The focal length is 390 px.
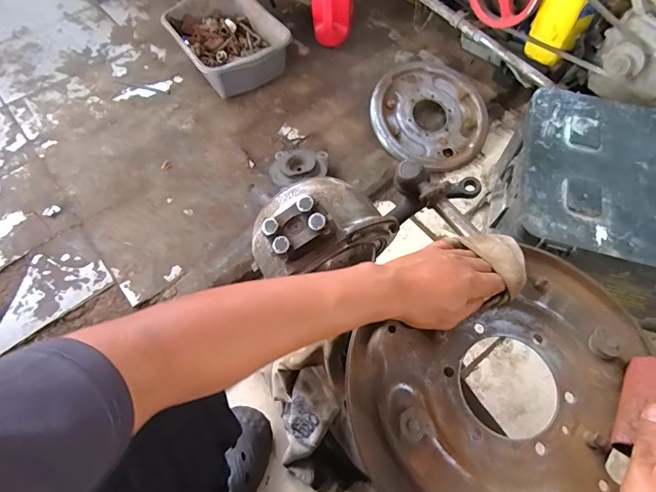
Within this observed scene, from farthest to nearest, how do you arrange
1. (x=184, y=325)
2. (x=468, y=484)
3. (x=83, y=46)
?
(x=83, y=46) → (x=468, y=484) → (x=184, y=325)

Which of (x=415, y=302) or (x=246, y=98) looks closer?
(x=415, y=302)

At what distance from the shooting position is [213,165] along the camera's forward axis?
92.9 centimetres

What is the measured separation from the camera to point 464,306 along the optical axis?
369 millimetres

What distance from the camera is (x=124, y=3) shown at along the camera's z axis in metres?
1.175

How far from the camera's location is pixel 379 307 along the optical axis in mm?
336

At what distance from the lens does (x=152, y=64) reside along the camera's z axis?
107.8cm

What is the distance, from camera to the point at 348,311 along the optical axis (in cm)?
32.5

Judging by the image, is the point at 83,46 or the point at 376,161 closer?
the point at 376,161

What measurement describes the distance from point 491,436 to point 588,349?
0.438 ft

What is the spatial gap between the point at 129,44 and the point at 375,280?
114.7 centimetres

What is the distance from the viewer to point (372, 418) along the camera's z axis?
0.370m

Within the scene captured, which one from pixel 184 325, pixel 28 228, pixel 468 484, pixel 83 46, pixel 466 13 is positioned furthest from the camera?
pixel 83 46

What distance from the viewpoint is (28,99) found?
3.248 feet

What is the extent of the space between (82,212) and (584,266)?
38.86 inches

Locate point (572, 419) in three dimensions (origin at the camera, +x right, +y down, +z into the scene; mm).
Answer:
(225, 160, 361)

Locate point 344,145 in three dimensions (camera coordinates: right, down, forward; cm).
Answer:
(4.1, -24.9, 95.8)

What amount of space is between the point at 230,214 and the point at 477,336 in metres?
0.603

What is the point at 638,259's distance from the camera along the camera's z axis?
598mm

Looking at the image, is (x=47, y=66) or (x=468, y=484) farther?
(x=47, y=66)

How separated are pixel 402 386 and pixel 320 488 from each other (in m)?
0.381

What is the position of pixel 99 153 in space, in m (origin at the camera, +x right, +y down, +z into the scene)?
(-0.543, -0.220, 0.928)

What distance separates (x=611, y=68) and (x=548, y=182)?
0.357 meters
